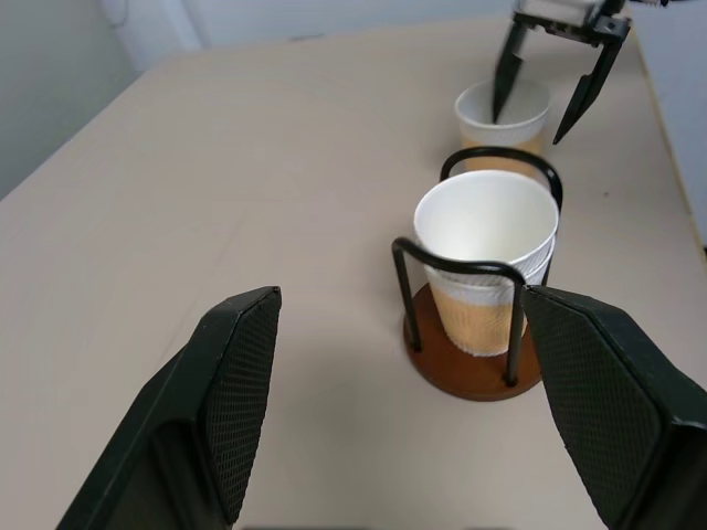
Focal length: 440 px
From where the picture was taken, the spot at (x=504, y=93) is about 33.9 cm away.
The spot at (x=531, y=325) is at a depth of 10.1 cm.
The camera sees the spot at (x=436, y=369) at a depth of 28.7 cm.
The straight-line distance between the spot at (x=531, y=325) and the spot at (x=381, y=352) is 21.7 cm.
As the crow flies, the spot at (x=613, y=474) to the spot at (x=204, y=469) is 6.3 cm.
In the comparison between the spot at (x=204, y=469) and the spot at (x=0, y=425), the closer to the camera is the spot at (x=204, y=469).
